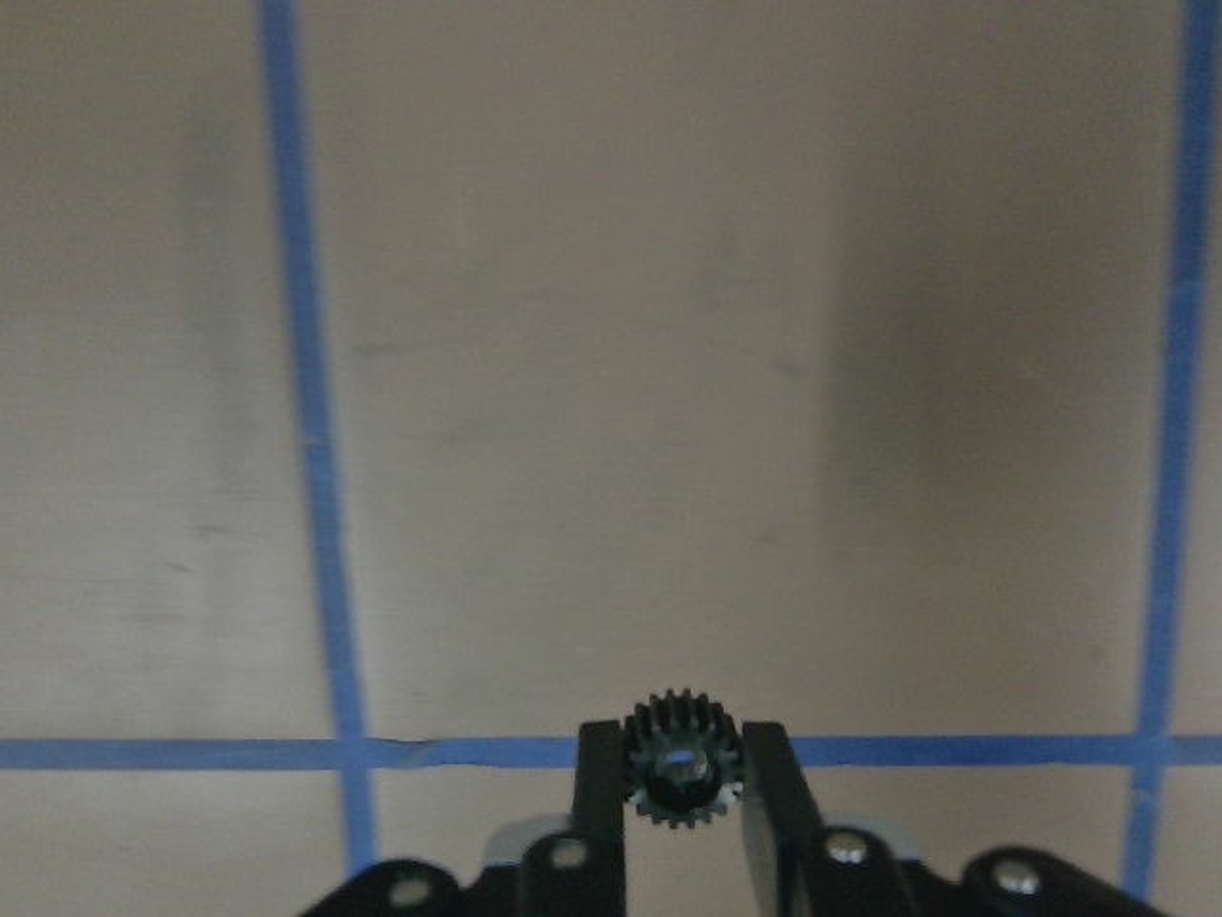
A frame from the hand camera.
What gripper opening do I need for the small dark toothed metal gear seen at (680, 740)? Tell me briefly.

Something like 2.0 cm.

